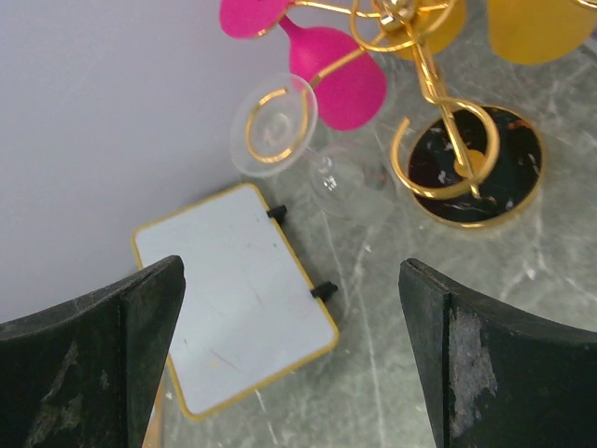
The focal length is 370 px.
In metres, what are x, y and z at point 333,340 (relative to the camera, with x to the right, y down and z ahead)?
(0.036, 0.152, 0.469)

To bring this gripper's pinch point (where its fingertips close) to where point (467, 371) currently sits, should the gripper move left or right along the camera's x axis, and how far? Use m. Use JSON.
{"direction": "right", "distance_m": 0.043}

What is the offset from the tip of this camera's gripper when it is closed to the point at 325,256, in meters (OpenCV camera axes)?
(0.032, 0.034, 0.390)

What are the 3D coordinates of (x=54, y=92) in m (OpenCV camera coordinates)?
(-0.287, -0.147, 0.415)

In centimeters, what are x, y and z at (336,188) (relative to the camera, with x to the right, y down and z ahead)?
(2.6, -2.8, 31.5)

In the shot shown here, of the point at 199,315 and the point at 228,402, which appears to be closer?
the point at 228,402

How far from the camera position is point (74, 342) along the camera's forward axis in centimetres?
7.9

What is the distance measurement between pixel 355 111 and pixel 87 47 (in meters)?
0.297

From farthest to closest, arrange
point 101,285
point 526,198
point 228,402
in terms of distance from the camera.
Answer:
point 101,285
point 228,402
point 526,198

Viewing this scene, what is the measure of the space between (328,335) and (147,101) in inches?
15.14

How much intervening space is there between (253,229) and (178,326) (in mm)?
173

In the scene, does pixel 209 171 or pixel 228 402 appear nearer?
pixel 228 402

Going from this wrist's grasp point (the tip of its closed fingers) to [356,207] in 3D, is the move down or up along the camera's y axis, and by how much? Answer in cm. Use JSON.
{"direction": "up", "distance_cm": 2.9}

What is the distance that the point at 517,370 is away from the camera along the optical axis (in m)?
0.069

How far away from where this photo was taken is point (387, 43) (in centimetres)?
24.5

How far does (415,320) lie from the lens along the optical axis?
12.9 centimetres

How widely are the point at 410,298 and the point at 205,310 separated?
0.411 metres

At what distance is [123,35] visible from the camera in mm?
398

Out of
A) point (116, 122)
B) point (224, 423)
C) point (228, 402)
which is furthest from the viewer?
point (224, 423)

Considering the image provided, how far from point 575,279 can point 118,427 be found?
1.436 ft

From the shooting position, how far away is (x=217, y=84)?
0.500 m

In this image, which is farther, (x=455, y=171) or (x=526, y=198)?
(x=455, y=171)

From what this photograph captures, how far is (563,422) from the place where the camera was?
0.061m

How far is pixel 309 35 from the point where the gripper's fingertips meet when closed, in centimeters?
24.3

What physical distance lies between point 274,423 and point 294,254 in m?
0.242

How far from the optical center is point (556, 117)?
424 millimetres

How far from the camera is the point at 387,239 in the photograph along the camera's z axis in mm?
496
